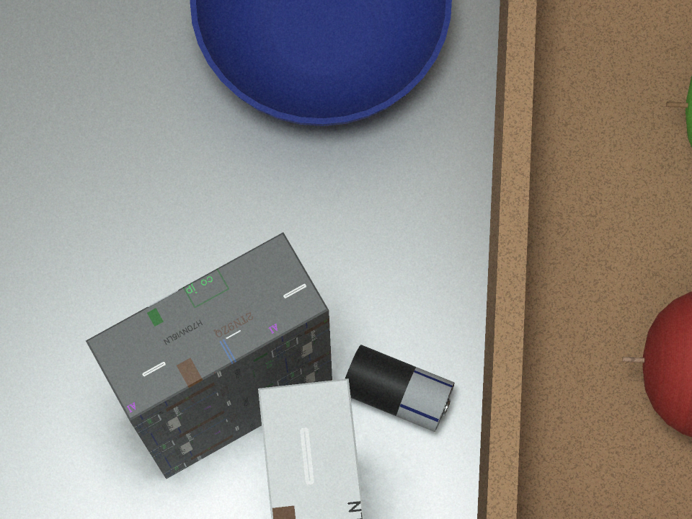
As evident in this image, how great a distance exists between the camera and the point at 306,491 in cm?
78.5

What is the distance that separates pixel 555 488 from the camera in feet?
3.180

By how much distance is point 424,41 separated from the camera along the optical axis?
1.008 m

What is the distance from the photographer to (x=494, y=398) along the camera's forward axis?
2.977 feet

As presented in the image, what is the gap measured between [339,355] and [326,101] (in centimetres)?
13.0

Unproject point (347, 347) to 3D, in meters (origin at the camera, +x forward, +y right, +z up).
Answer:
(0.991, 0.001, -0.044)

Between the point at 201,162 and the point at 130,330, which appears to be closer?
the point at 130,330

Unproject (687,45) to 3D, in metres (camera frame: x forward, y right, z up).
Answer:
(1.027, 0.176, 0.111)

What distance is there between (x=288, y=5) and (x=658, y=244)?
0.744ft

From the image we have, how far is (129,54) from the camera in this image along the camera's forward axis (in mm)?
1030

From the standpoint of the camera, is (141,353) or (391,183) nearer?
(141,353)

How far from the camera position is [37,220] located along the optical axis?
100.8 cm

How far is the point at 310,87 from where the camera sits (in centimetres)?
102.1

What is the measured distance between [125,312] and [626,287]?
0.250 metres

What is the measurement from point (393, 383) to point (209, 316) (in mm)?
162

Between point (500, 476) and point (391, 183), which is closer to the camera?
point (500, 476)

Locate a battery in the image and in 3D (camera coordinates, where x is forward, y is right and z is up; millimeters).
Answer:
(398, 388), at (960, 26, -62)

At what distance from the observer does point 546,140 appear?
3.326 feet
